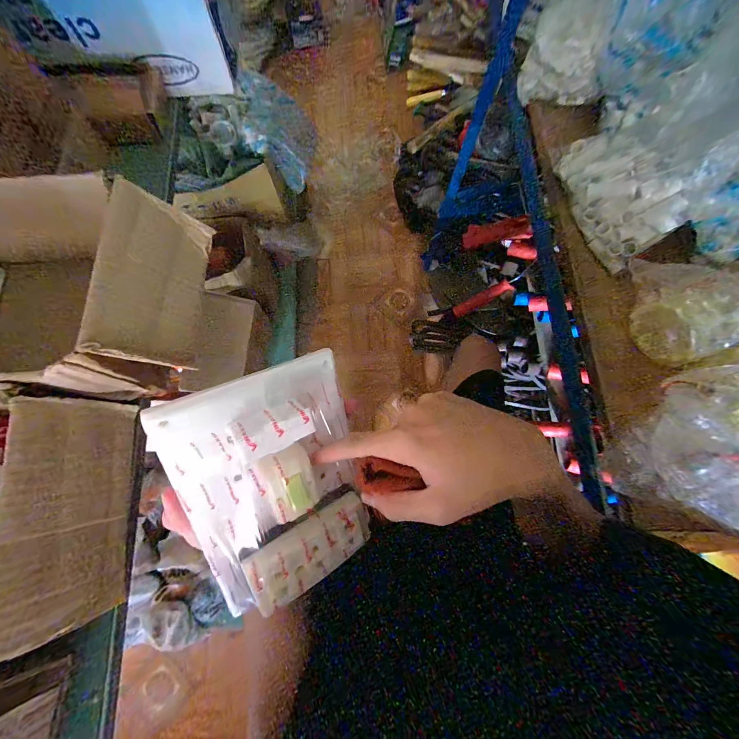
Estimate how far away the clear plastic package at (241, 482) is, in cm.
24.0
